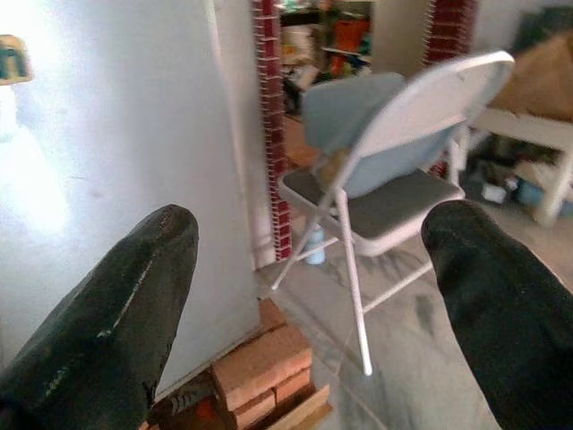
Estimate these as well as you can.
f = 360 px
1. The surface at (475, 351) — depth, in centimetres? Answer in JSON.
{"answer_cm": 7.9}
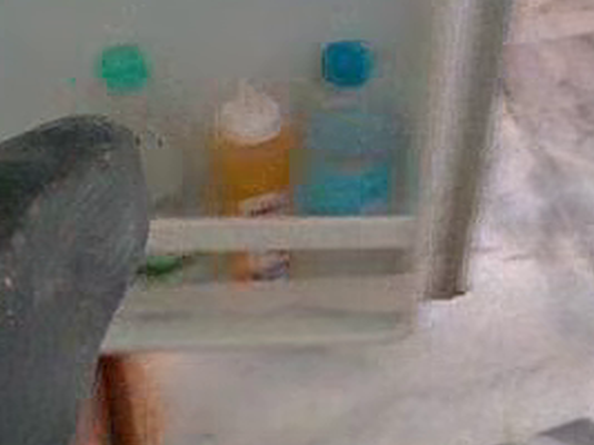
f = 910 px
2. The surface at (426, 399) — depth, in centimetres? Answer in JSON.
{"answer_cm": 94.7}
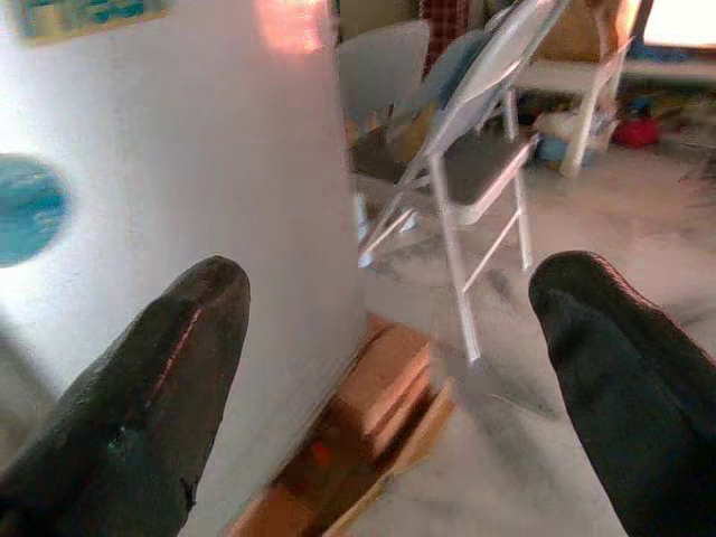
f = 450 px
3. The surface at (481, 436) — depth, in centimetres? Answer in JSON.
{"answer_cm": 88.5}
